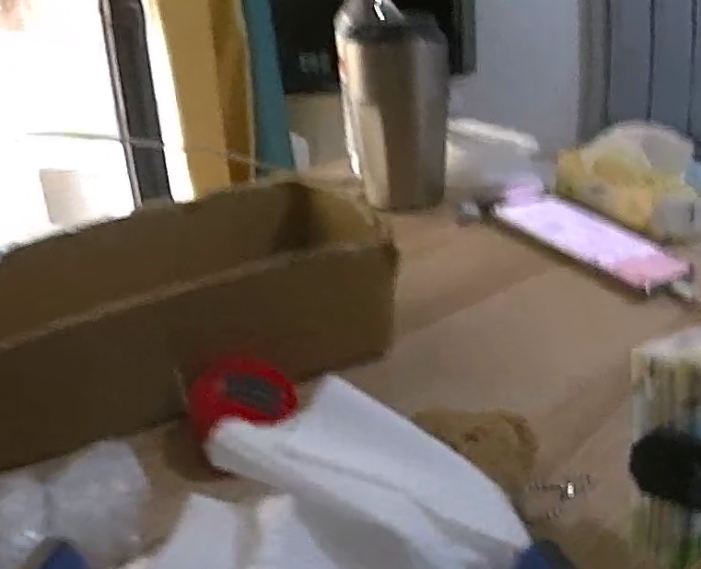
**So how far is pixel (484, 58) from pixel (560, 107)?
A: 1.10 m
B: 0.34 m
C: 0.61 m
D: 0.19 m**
B

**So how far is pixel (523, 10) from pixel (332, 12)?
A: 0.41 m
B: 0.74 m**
B

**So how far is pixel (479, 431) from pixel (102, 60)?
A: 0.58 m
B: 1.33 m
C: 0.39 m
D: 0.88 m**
B

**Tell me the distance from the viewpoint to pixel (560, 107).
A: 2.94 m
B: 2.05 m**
B

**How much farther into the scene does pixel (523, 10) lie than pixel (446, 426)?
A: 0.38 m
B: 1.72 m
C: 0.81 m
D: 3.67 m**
B

